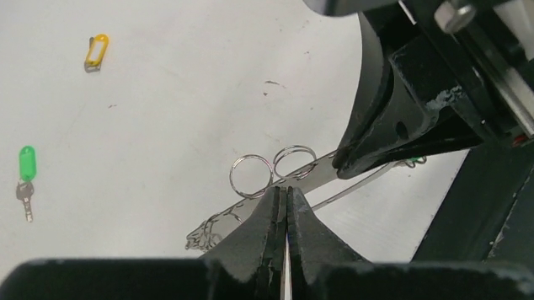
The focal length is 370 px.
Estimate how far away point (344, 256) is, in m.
0.078
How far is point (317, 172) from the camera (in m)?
0.213
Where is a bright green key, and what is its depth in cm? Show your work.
Location: (27, 155)
Edge pixels: (28, 146), (28, 181)
Apparent size = 181 - 146 = 35 px
True size ~ 4.8 cm
Distance = focal length * true size / apparent size = 370 * 4.8 / 35 = 50.7 cm
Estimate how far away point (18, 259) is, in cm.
46.0
